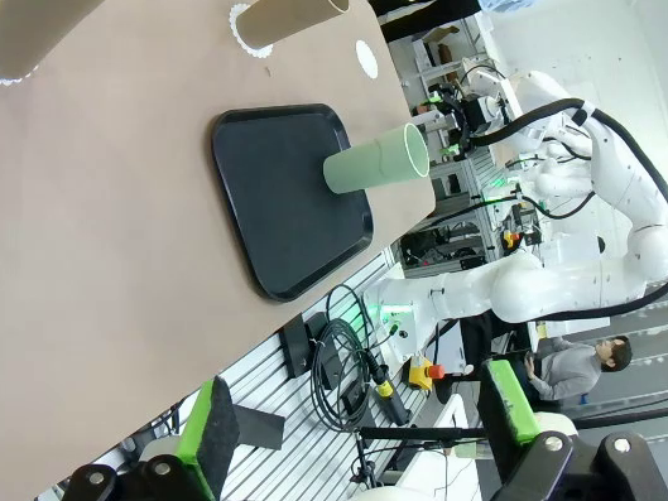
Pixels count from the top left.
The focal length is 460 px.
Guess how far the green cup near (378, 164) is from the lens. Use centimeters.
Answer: 69.6 cm
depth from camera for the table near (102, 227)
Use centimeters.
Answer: 40.4 cm
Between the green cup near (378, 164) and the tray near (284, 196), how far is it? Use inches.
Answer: 6.1 in
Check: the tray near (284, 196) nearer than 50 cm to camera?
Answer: no
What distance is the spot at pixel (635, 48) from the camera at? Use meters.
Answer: 3.749 m
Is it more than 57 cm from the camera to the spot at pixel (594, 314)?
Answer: yes
